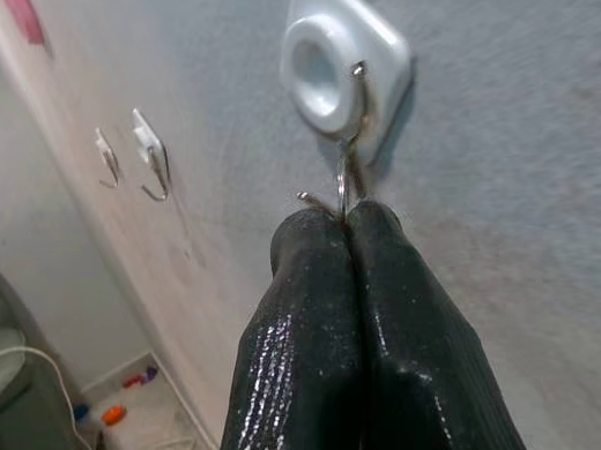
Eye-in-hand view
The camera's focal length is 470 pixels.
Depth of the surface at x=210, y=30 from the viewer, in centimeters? The depth is 17.5cm.
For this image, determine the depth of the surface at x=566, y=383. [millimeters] It's roughly 105mm from the lens.
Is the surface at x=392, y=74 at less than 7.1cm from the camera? No
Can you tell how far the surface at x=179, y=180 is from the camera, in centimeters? 32.5cm, roughly.
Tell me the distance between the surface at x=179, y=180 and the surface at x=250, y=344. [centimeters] Approximately 27.7cm.
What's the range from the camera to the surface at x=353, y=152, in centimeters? 12.7cm from the camera.
